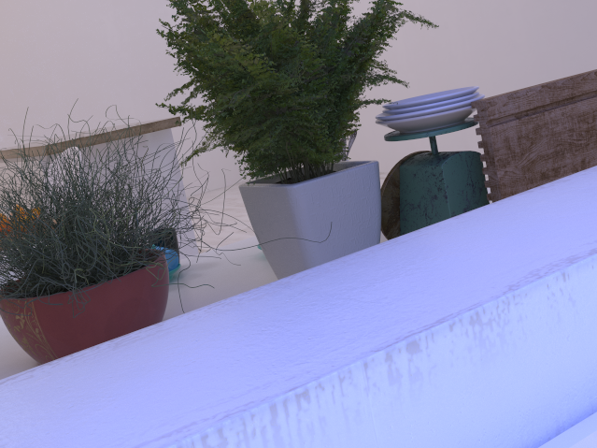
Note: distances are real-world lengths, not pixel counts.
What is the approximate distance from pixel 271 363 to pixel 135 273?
0.72m

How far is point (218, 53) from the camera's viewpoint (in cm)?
101

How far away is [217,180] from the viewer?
25.8ft

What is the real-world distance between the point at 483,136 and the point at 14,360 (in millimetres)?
741

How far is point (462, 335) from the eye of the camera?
43cm

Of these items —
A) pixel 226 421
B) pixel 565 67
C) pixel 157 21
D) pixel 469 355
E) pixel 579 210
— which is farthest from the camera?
pixel 157 21

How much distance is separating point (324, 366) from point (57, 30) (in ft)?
23.4

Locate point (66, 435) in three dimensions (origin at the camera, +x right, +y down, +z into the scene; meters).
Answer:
(-0.10, 0.09, 0.38)

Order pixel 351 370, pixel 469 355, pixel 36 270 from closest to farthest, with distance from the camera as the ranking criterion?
pixel 351 370
pixel 469 355
pixel 36 270

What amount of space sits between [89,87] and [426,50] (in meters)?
3.01

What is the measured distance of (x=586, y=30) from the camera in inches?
188

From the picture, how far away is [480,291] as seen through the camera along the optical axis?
0.46 metres

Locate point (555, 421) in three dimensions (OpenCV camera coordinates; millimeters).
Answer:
(144, 110, 468)

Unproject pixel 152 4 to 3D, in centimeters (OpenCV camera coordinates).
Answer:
(-132, -199, 744)

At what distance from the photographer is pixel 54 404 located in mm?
421

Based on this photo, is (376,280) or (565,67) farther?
(565,67)

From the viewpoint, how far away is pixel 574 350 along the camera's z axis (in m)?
0.47

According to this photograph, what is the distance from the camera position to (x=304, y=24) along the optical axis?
1.15m

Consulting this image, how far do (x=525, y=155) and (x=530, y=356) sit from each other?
763mm

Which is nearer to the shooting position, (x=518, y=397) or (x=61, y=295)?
(x=518, y=397)

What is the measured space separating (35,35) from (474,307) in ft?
23.1

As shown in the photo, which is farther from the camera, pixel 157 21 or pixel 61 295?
pixel 157 21

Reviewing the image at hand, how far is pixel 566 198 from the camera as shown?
2.12 ft
